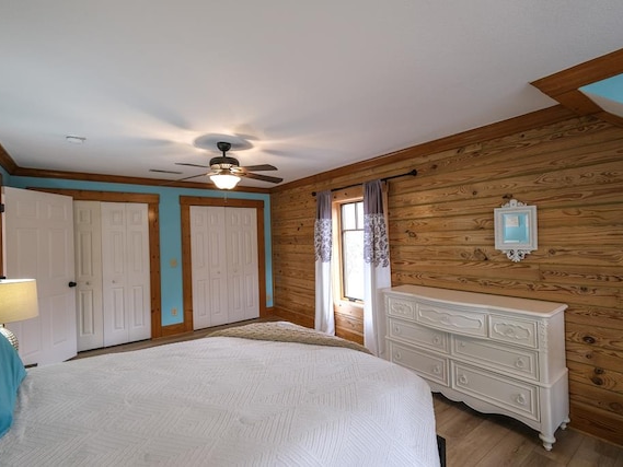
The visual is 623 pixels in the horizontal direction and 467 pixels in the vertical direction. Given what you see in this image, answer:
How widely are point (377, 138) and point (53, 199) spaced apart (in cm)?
375

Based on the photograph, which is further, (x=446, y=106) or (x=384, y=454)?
(x=446, y=106)

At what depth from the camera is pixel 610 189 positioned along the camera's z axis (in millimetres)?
2095

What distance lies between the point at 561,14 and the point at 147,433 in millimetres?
2376

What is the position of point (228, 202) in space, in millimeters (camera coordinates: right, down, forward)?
(-1408, -520, 5251)

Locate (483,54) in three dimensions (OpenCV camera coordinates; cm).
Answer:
(89, -93, 158)

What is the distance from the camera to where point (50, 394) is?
1.50 meters

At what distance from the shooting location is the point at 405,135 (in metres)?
2.86

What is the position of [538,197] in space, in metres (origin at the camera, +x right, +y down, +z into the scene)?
(1.80, -0.29, 2.42)

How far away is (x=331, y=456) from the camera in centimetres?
112

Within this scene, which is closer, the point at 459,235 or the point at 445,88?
the point at 445,88

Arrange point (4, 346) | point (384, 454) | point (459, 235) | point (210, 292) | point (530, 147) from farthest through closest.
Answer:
point (210, 292), point (459, 235), point (530, 147), point (4, 346), point (384, 454)

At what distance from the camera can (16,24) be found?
131cm

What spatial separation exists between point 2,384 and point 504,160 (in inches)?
137

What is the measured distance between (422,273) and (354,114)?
1841 mm

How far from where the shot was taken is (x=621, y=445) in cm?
206

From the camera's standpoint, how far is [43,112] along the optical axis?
2195mm

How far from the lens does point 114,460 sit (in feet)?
3.37

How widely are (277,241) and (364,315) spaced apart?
231cm

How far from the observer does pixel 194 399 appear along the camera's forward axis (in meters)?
1.41

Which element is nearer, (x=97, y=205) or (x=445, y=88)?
(x=445, y=88)

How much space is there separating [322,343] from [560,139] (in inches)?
92.0

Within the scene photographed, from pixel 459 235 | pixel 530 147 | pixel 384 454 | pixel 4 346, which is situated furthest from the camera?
pixel 459 235
